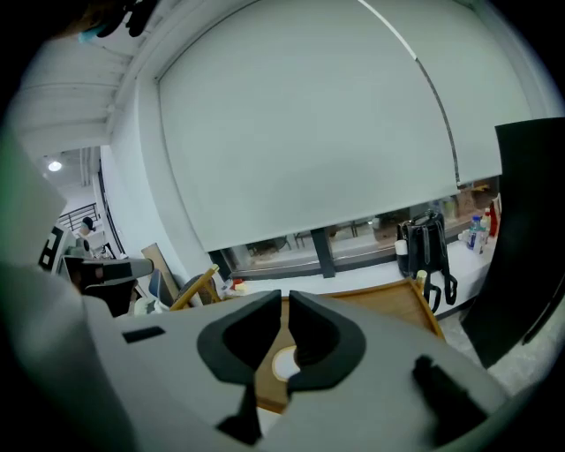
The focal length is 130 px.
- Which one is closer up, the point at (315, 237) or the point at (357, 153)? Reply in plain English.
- It's the point at (357, 153).
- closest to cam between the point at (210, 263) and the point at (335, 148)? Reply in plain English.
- Should be the point at (335, 148).
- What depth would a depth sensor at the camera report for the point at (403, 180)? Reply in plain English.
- Somewhere near 469mm.
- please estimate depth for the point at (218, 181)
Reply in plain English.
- Around 743mm.
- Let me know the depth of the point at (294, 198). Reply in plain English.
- It's roughly 648mm from the lens.
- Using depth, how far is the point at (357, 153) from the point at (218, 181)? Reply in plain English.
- Estimated: 763mm.
